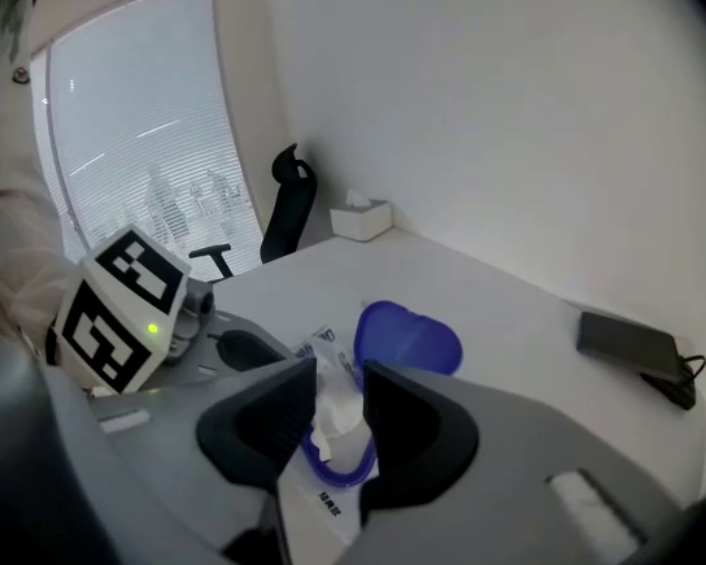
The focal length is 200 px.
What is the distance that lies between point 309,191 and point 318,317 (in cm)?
52.8

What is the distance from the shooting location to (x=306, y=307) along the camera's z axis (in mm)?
308

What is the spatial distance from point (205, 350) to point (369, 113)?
557 millimetres

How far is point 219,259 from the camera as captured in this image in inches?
35.58

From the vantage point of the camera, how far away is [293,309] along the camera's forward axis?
1.010 ft

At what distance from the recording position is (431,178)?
0.349 meters

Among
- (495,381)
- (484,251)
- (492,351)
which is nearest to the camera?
(495,381)

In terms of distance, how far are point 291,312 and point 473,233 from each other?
1.163 feet

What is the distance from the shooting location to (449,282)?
31.2 centimetres

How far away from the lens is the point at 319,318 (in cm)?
28.6

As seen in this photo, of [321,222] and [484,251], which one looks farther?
[321,222]

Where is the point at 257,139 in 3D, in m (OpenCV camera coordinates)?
(-0.520, -0.781, 0.837)

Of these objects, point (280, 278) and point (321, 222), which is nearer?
point (280, 278)

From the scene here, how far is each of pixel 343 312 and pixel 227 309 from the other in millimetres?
221

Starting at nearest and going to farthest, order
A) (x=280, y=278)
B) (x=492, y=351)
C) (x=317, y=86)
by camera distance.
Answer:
(x=492, y=351) → (x=280, y=278) → (x=317, y=86)

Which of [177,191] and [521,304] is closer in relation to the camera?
[521,304]

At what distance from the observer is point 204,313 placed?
0.131m

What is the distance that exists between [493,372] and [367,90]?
1.938 ft

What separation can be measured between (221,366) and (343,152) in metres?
0.651

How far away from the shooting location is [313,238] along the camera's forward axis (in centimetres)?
107.8

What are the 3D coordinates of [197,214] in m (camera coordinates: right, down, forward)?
(-0.963, -0.406, 0.960)

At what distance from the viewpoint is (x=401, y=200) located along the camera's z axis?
452 millimetres

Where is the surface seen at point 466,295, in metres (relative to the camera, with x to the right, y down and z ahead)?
(0.175, 0.022, 0.282)
